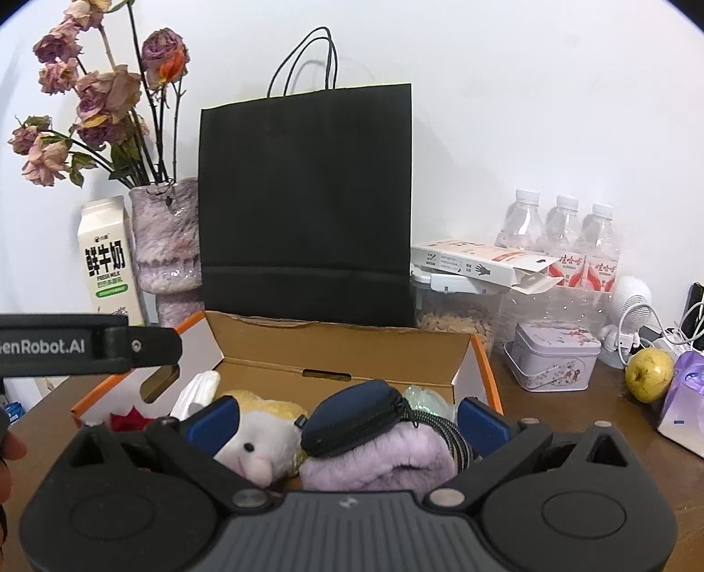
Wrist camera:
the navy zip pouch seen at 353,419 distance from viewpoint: 185 mm
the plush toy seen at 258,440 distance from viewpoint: 174 mm
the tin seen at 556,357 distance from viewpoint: 325 mm
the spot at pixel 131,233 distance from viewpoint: 387 mm
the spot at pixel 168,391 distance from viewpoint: 305 mm
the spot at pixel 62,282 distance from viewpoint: 599 mm
